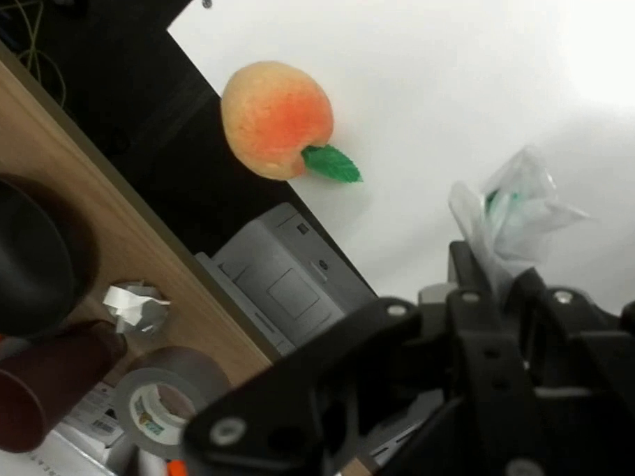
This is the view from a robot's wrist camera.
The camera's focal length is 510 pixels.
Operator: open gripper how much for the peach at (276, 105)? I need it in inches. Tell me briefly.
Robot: The real-world width of the peach at (276, 105) is close to 2.9 in.
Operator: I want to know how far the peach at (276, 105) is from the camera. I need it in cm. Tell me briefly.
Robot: The depth of the peach at (276, 105) is 36.1 cm.
